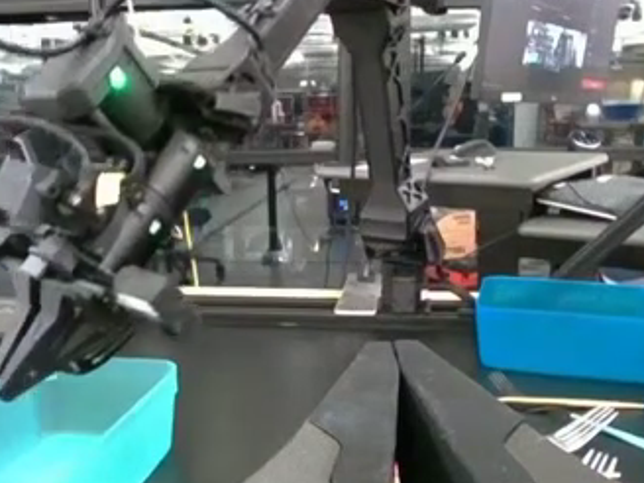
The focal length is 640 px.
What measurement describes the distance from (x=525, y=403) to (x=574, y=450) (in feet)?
0.26

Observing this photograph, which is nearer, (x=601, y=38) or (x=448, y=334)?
(x=448, y=334)

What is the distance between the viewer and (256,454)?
0.48 m

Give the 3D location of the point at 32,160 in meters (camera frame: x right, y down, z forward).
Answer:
(-0.178, -0.050, 0.392)

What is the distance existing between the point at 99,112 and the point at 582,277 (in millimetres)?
561

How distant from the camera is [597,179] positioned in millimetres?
1289

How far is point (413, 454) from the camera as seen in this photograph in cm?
8.4

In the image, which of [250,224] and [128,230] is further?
[250,224]

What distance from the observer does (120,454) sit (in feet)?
1.37

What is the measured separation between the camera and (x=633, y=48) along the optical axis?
3317mm

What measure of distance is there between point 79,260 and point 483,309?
1.254 feet

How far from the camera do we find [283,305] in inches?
32.61

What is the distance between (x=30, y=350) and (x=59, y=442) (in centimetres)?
16.3

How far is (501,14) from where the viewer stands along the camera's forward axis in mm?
1007

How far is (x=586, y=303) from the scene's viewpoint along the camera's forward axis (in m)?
0.68

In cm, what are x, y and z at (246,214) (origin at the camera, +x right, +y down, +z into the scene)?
(-45.2, -15.7, 382.3)

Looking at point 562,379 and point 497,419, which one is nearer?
point 497,419

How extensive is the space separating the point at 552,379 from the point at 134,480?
38.7cm

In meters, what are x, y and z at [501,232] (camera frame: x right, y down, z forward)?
(0.313, -0.015, 1.104)

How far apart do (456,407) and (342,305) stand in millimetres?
718

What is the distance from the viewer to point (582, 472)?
6.2cm

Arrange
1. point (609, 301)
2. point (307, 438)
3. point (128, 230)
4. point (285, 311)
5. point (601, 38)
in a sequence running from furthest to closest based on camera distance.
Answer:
point (601, 38) → point (285, 311) → point (609, 301) → point (128, 230) → point (307, 438)

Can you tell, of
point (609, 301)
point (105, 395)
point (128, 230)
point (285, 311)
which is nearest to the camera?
point (128, 230)
